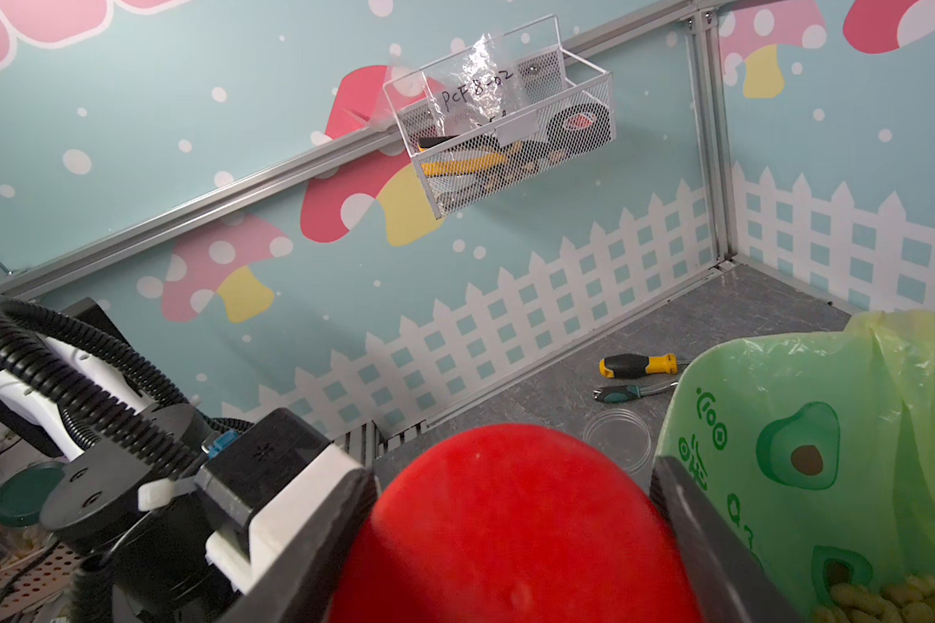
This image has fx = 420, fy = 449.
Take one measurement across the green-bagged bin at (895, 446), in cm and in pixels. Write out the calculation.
Physical size ≈ 17.7 cm
Edges: (883, 313), (883, 584)
Size in the image = 584 − 313 = 271 px
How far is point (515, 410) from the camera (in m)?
0.65
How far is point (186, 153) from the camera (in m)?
0.53
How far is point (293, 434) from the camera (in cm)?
13.6
